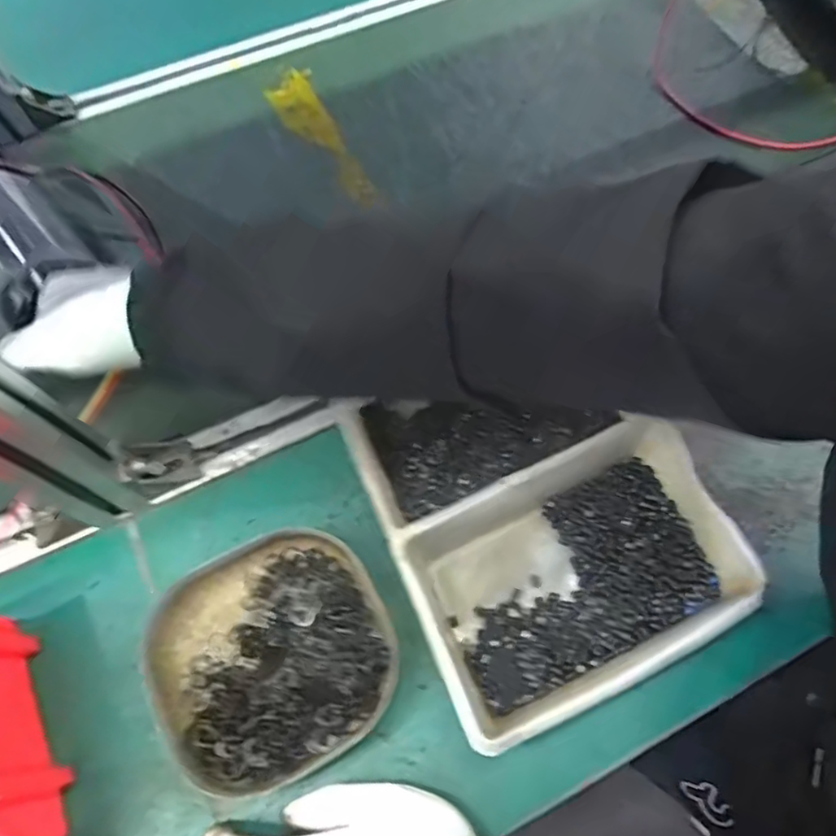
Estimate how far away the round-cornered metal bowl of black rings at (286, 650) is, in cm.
39.5
